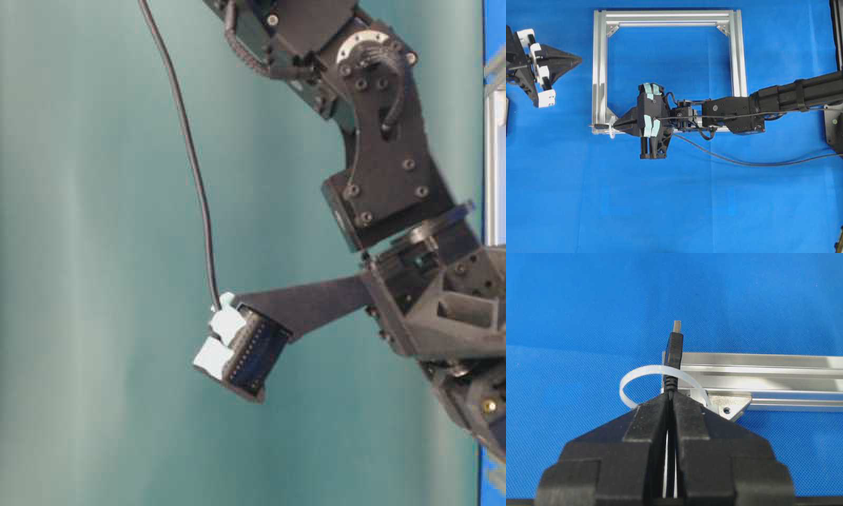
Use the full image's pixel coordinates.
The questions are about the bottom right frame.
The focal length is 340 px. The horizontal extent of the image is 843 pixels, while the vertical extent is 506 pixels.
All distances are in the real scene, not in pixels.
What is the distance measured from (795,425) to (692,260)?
17.8 cm

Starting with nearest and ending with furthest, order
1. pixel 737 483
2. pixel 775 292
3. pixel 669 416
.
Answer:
pixel 737 483 → pixel 669 416 → pixel 775 292

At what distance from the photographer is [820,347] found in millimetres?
271

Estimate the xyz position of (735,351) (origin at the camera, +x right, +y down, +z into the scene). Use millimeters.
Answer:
(50, -26, 268)

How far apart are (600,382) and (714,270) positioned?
0.151 meters

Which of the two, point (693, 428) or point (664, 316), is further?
point (664, 316)

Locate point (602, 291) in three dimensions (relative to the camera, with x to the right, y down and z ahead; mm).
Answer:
(-60, -80, 297)

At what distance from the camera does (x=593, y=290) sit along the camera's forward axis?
0.975 ft

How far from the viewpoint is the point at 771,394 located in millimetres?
218

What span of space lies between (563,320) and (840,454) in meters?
0.229

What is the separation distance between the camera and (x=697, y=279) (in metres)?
0.307

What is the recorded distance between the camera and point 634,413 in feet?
0.395

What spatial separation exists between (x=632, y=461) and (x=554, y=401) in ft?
0.575

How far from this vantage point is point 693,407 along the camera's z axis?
5.10 inches

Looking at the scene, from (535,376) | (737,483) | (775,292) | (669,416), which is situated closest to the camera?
(737,483)

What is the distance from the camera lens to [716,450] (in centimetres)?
8.6

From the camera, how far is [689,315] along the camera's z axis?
0.286 m

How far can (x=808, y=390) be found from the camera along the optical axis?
0.216 metres

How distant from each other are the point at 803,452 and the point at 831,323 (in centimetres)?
12.1

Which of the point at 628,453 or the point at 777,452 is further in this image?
the point at 777,452

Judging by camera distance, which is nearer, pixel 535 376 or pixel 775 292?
pixel 535 376

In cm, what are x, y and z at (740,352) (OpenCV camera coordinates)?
(5.4, -2.5, 26.7)

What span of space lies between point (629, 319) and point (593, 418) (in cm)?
9.2
